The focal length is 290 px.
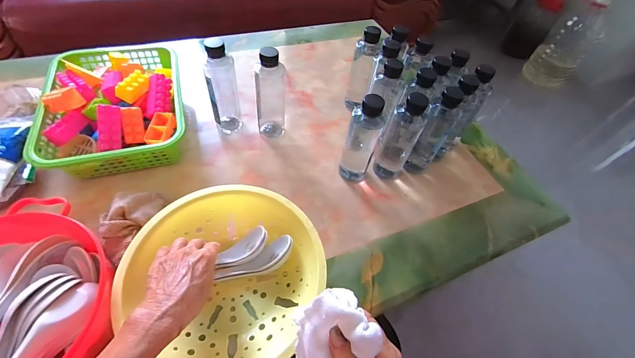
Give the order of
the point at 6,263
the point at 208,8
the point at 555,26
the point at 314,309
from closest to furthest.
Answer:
1. the point at 314,309
2. the point at 6,263
3. the point at 208,8
4. the point at 555,26

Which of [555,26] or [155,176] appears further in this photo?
[555,26]

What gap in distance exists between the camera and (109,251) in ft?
1.342

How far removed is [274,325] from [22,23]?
1270 mm

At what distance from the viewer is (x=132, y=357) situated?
0.817 ft

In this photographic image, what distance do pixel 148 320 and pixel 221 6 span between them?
119.1 centimetres

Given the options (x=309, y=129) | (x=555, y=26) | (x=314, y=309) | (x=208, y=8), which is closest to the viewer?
(x=314, y=309)

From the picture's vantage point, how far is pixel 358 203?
513 millimetres

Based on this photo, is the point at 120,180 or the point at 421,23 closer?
the point at 120,180

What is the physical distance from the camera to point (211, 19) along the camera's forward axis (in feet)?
3.671

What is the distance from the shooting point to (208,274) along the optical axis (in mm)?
322

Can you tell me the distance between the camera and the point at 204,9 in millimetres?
1099

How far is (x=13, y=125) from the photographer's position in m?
0.490

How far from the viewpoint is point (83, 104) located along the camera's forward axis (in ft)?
1.572

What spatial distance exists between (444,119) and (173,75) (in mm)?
505

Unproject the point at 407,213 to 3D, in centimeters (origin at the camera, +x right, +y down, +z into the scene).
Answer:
(15.9, 6.2, 50.8)

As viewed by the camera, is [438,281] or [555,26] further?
[555,26]

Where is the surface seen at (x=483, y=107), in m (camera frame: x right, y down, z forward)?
(1.158, -0.499, 1.994)

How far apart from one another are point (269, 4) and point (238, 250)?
3.652 ft

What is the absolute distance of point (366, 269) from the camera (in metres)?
0.446

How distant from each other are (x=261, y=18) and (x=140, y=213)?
104.1cm

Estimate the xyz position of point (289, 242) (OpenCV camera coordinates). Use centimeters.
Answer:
(-4.1, 9.1, 41.5)

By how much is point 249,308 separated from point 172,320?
0.140 metres
